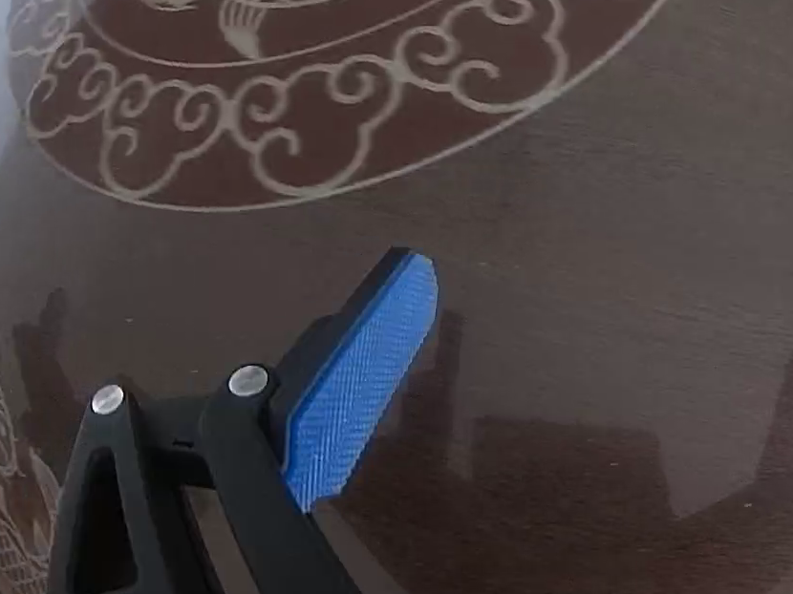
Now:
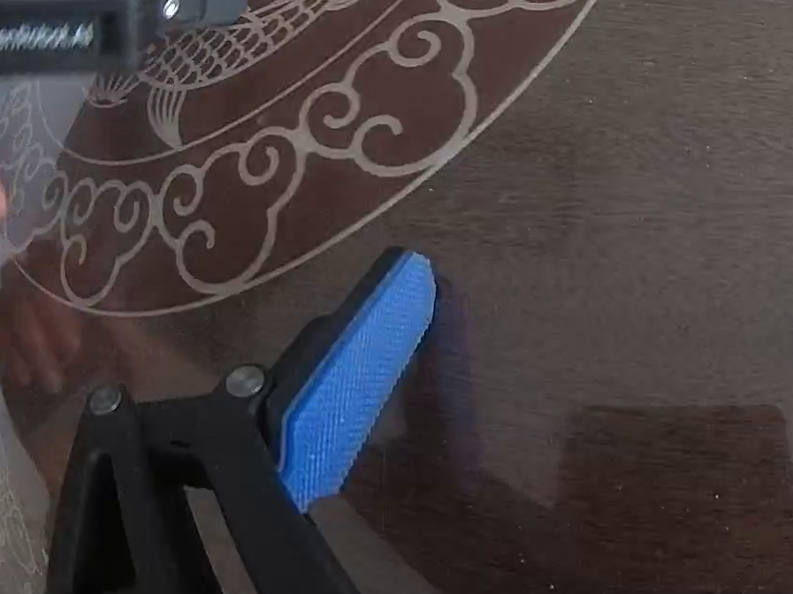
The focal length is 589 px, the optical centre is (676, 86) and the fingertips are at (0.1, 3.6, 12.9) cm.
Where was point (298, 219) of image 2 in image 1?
[392, 138]
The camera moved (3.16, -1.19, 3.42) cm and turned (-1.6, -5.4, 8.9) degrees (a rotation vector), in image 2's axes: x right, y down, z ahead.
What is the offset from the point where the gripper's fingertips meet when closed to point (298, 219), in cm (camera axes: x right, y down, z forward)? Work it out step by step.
Same point in image 1: (392, 138)
Lens distortion: too large to triangulate
Depth by eye ≈ 11.8 cm
Right of the camera ≈ -9.1 cm
Down from the camera ≈ 3.2 cm
From the fingertips = (right, down, depth) − fingertips = (-9.1, 3.2, 11.8) − (0.1, 3.6, 12.9) = (-9.2, -0.4, -1.1) cm
Would closing now pinch that exact spot? no
